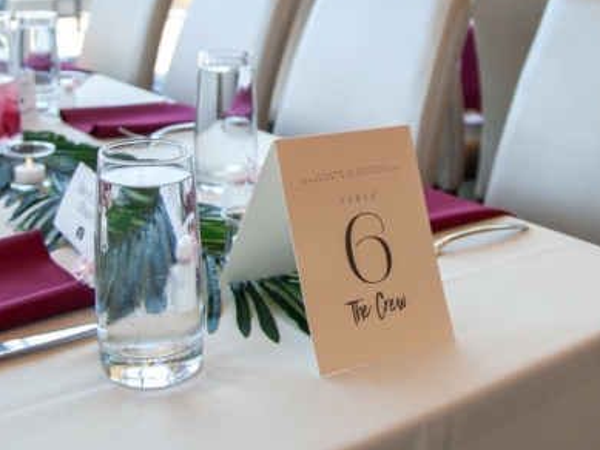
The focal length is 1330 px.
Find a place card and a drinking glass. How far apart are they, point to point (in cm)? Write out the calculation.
Place card: pixel (347, 244), depth: about 87.5 cm
Drinking glass: pixel (147, 265), depth: about 80.0 cm
Gap across the image: about 12.2 cm
Depth gap = 87.5 - 80.0 = 7.5 cm
Straight-line distance = sqrt(gap across the image^2 + depth gap^2) = sqrt(12.2^2 + 7.5^2) = 14.3 cm
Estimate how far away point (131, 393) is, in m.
0.808
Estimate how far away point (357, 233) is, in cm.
88.1
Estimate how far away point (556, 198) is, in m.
1.350
